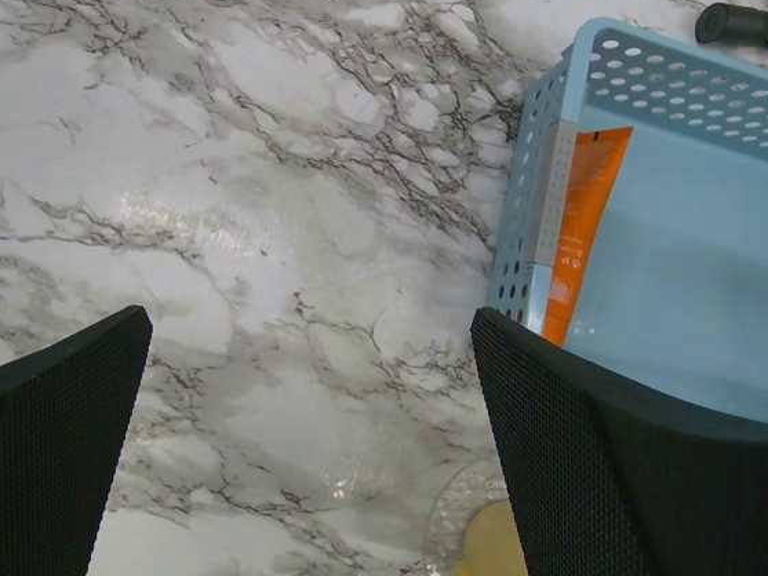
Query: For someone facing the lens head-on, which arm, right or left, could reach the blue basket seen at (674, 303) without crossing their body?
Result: Left.
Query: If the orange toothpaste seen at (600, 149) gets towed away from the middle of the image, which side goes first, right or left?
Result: Right.
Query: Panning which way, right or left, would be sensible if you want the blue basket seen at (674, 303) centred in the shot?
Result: Right.
